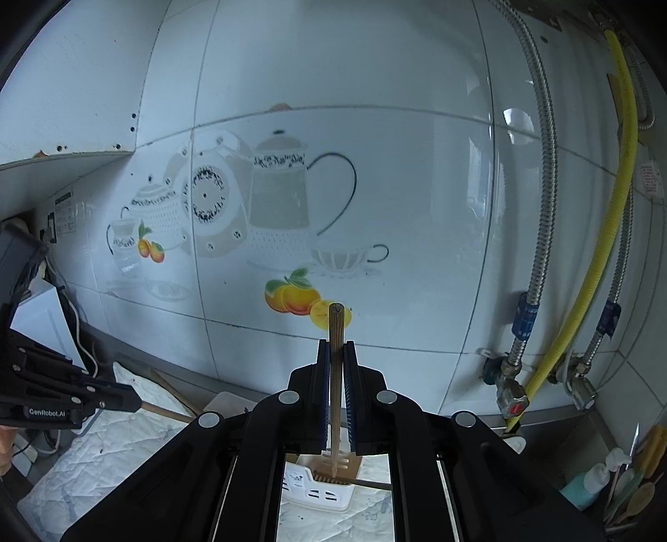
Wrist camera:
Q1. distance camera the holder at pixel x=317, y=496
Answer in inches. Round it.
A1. 9 inches or so.

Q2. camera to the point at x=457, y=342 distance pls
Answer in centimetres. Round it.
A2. Somewhere near 26 centimetres.

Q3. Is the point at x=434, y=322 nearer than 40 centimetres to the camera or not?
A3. Yes

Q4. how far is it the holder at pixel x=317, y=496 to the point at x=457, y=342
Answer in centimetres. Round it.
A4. Roughly 25 centimetres.

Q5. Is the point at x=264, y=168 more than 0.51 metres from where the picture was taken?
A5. No

